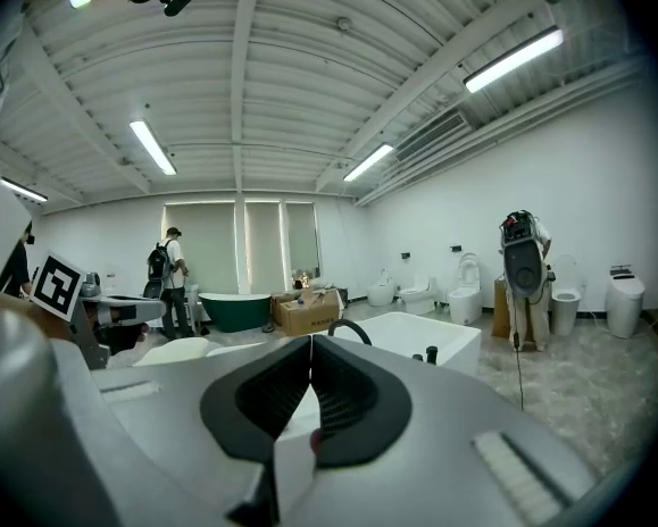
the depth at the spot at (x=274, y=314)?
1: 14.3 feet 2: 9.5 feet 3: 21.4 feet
2: 9.5 feet
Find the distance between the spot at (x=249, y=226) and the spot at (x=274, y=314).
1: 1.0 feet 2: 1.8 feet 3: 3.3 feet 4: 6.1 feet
4: 6.1 feet
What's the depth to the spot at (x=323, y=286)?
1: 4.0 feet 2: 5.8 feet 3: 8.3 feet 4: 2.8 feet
3: 8.3 feet
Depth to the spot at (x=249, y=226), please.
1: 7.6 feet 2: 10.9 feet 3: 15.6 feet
2: 10.9 feet
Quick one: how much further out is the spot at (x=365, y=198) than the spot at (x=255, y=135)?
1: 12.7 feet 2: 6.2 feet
2: 6.2 feet
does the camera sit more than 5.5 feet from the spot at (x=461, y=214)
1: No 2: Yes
2: Yes
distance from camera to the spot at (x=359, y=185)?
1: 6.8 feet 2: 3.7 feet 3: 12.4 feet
3: 12.4 feet
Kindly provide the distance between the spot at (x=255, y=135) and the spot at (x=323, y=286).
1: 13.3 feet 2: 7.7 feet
2: 7.7 feet
